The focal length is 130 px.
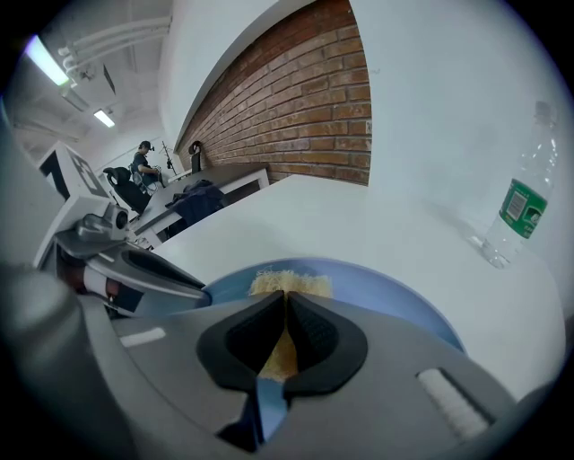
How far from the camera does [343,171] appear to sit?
520 mm

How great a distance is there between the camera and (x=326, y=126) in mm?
457

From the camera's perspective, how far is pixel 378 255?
0.157 meters

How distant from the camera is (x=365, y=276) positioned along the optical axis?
10.5 cm

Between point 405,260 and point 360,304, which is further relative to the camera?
point 405,260

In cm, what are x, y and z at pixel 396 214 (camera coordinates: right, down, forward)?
(20.6, -2.0, 21.0)

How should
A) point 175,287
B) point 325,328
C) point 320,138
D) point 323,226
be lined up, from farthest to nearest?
point 320,138 → point 323,226 → point 175,287 → point 325,328

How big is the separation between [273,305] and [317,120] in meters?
0.630

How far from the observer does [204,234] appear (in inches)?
10.18

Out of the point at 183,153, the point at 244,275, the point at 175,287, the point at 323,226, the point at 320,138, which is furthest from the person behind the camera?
the point at 183,153

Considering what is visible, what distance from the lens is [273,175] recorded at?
2.807ft

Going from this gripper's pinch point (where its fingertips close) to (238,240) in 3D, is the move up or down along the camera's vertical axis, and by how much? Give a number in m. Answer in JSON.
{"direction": "up", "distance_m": 0.026}

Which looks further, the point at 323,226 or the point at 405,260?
the point at 323,226

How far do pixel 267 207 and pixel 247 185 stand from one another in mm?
635

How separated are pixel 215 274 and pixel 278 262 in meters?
0.110

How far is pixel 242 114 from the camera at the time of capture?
72.1cm

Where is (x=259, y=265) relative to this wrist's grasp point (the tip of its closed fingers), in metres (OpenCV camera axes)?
(-0.020, -0.012, 0.026)

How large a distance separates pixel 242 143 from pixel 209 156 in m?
0.957

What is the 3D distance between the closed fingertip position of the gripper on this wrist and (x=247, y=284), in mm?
42

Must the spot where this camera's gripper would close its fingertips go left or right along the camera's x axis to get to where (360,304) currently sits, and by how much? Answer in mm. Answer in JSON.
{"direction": "right", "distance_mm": 75}

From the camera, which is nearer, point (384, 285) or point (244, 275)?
point (384, 285)

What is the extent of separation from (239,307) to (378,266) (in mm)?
160

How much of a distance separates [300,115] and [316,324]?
2.271ft

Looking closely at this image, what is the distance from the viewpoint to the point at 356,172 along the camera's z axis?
0.483 meters

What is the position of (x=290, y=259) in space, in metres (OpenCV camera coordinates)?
(0.004, 0.033, 0.129)

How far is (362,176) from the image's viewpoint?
47.3cm

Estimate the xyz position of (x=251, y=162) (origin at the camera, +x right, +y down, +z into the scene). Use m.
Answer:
(-0.260, -0.469, 0.940)
